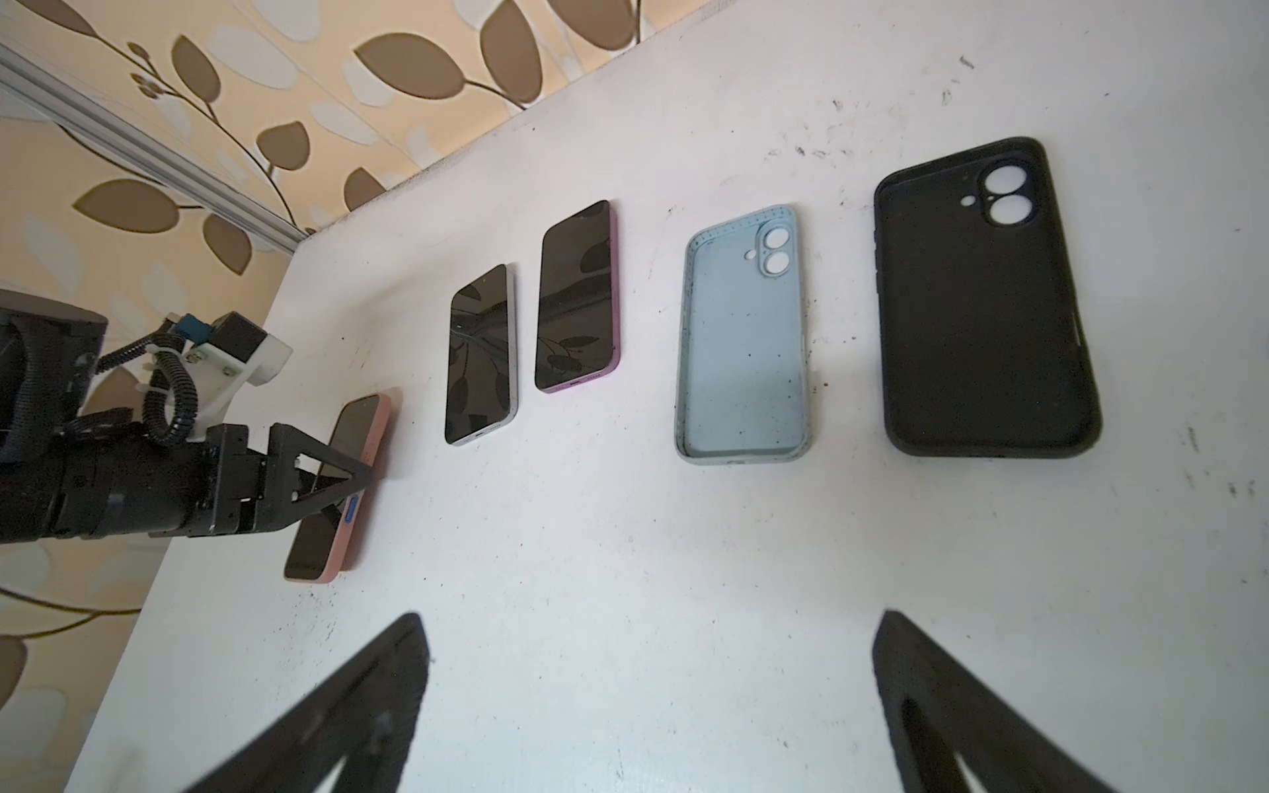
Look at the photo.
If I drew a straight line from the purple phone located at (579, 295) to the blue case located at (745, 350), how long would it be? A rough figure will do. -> It comes to 142 millimeters.
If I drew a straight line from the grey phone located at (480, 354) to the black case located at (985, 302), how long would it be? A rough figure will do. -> It comes to 341 millimeters.
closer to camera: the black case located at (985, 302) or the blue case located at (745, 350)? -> It looks like the black case is nearer.
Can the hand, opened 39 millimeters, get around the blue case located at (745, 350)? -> no
